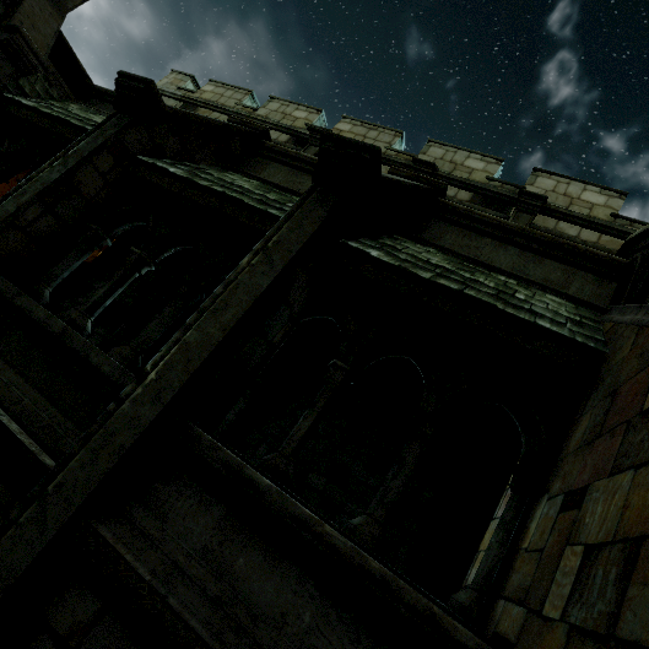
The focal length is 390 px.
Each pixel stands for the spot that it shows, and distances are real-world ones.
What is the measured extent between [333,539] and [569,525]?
4.74 feet

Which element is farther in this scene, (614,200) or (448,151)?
(448,151)

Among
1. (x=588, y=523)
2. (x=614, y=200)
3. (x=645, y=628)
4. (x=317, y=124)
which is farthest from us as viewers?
(x=317, y=124)

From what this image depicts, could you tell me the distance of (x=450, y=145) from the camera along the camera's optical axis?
37.2ft

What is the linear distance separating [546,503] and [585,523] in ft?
2.79

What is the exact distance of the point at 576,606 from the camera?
5.62 ft

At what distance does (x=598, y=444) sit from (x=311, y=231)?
2965 mm

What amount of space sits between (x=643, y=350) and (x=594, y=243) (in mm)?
7870

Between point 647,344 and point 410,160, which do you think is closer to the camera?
point 647,344

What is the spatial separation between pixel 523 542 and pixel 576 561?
1.05 m

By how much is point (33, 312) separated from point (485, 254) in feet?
18.8

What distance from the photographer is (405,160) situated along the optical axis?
11.3 metres

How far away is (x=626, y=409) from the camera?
2.34 meters

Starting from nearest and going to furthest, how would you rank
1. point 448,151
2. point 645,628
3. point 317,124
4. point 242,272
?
point 645,628, point 242,272, point 448,151, point 317,124

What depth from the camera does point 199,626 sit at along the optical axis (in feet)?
7.98

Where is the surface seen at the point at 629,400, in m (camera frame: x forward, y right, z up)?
(2.36, 1.84, -0.46)

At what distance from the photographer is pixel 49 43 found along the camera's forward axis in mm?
7675

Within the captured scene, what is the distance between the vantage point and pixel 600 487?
2.11m

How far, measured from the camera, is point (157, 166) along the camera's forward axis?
6046 millimetres

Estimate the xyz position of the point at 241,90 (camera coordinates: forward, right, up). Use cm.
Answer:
(1442, -301, 843)

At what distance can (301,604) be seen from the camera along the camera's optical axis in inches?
102

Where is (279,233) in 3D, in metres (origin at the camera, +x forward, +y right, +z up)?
(4.05, -0.47, 0.93)

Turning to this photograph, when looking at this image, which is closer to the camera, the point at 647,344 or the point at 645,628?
the point at 645,628
